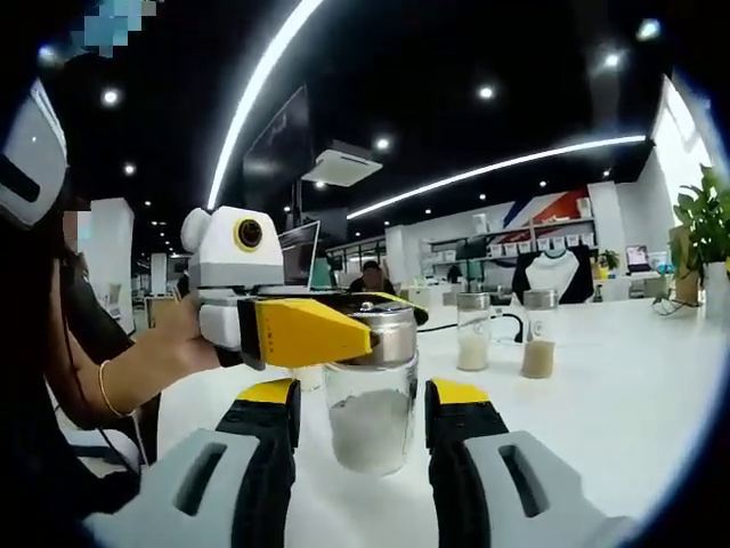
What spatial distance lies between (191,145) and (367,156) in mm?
2549

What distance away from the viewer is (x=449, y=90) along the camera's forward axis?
202.0cm

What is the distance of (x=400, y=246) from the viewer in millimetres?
5680

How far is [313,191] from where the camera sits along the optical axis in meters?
4.349

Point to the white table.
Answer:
(638,399)

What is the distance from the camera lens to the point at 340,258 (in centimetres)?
588.5

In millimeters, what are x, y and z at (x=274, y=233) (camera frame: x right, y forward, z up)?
(-74, 191, 34)

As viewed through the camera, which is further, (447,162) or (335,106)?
(447,162)

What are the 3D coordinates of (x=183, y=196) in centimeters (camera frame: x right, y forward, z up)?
(-360.9, 367.8, 154.9)

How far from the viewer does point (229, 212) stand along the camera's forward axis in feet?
0.514

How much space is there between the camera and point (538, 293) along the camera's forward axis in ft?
0.842

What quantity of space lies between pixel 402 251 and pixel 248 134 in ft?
13.781

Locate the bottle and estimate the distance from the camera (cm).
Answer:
[372,394], 8.9 cm

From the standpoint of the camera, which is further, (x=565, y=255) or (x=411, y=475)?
(x=565, y=255)

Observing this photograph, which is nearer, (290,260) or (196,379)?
(196,379)

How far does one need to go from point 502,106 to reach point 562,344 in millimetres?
3181

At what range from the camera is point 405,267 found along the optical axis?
18.710 ft

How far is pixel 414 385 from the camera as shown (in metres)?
0.098

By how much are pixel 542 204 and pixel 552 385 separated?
5327 millimetres
